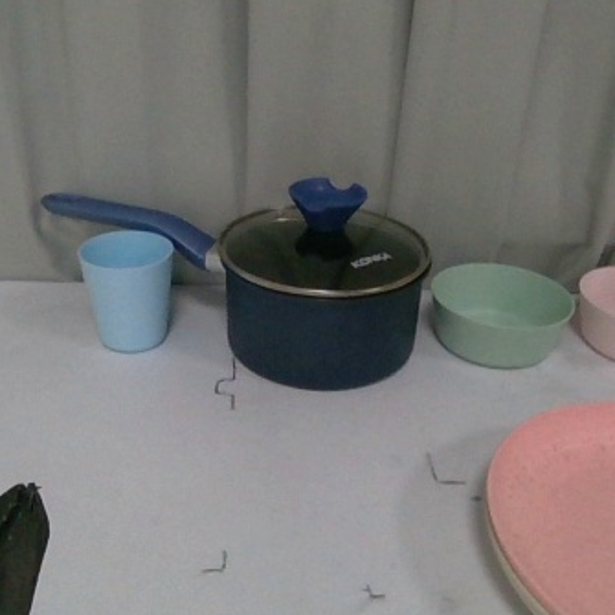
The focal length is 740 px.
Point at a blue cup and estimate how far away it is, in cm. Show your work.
Position in the image: (125, 290)
Endpoints: (125, 230), (125, 351)
Apparent size = 351 - 230 = 121 px
True size ≈ 10.3 cm
Distance from the camera = focal length × true size / apparent size = 740 × 10.3 / 121 = 63.0 cm
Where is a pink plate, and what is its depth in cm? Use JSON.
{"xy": [575, 474], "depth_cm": 47.1}
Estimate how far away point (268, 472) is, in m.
0.493
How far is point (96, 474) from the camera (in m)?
0.489
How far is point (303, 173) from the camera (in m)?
0.636
